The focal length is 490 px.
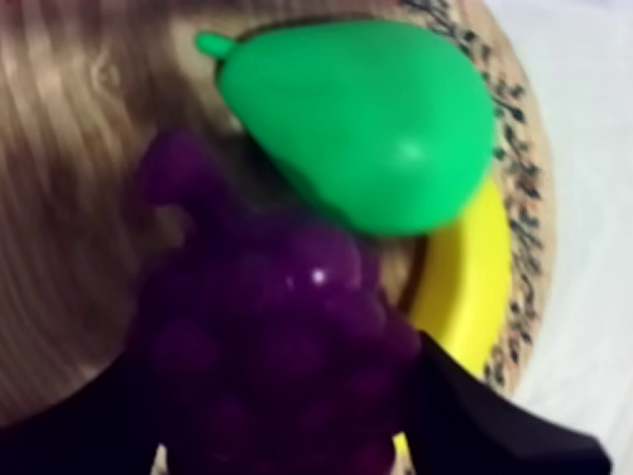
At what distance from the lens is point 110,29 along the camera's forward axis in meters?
0.132

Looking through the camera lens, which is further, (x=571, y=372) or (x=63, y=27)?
(x=571, y=372)

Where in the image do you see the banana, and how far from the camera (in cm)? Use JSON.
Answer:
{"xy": [464, 283], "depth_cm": 15.1}

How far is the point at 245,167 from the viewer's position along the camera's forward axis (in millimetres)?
152

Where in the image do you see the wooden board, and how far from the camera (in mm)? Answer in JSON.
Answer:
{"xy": [4, 190], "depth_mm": 131}

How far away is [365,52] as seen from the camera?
121mm

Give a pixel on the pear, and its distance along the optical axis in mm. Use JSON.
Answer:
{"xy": [370, 120], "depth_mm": 118}

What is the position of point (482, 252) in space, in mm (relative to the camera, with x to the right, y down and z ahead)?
(54, 5, 153)

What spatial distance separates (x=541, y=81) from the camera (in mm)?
188

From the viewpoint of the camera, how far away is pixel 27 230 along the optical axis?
13.6 cm

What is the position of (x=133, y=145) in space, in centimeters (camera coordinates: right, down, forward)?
(-5.6, -2.8, 14.2)

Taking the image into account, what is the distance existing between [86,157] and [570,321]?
0.746 feet

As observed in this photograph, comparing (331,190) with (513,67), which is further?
(513,67)

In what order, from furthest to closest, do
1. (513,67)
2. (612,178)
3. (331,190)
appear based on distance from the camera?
(612,178)
(513,67)
(331,190)

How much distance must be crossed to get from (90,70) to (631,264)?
0.901ft

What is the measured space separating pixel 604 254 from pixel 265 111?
0.194m

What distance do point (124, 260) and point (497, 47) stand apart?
6.02 inches

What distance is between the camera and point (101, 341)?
150 mm

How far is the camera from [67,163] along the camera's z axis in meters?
0.137

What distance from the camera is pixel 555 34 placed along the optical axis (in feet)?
0.610
